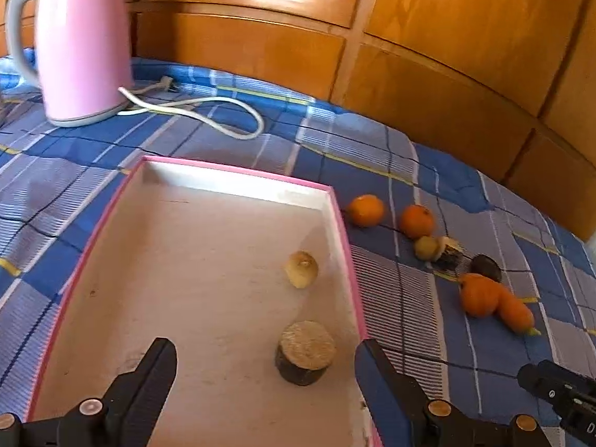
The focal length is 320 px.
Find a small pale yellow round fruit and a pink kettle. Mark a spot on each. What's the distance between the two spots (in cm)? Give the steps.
Small pale yellow round fruit: at (301, 267), depth ≈ 23.3 cm
Pink kettle: at (81, 25), depth ≈ 27.6 cm
Gap in the image plane ≈ 39.9 cm
Depth gap = 27.6 - 23.3 = 4.3 cm
Total distance = sqrt(gap in the image plane^2 + depth gap^2) = sqrt(39.9^2 + 4.3^2) = 40.1 cm
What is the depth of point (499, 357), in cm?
23.7
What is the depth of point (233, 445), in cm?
16.0
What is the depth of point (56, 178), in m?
0.289
